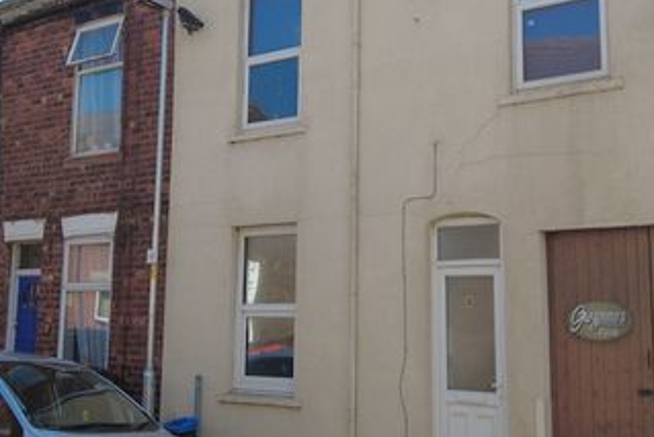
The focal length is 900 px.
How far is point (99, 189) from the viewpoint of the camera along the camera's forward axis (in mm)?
11446

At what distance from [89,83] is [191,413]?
4720 mm

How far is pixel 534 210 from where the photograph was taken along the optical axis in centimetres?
796

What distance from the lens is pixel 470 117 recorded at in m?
8.42

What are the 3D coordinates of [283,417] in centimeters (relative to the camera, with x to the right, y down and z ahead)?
(-44, 202, 930)

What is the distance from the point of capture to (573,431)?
768 cm

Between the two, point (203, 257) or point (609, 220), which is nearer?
point (609, 220)

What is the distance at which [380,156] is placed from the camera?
8.95m

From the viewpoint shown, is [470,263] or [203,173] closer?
[470,263]

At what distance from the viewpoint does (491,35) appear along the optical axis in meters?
8.41

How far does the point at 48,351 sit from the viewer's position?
11769mm

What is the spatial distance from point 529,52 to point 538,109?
2.05ft

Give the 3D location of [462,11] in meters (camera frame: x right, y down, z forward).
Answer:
(1.30, -2.00, 8.63)

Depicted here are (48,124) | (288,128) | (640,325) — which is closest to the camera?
(640,325)

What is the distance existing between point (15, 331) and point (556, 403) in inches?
309

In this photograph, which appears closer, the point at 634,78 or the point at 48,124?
the point at 634,78

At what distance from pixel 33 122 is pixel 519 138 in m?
7.28

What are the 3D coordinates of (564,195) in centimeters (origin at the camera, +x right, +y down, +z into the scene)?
(206, -20, 782)

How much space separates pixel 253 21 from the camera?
34.1 ft

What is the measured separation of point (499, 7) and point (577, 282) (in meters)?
2.65

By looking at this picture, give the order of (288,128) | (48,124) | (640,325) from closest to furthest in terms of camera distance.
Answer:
(640,325) → (288,128) → (48,124)

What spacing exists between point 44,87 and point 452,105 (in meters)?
6.48

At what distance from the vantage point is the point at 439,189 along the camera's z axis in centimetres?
853
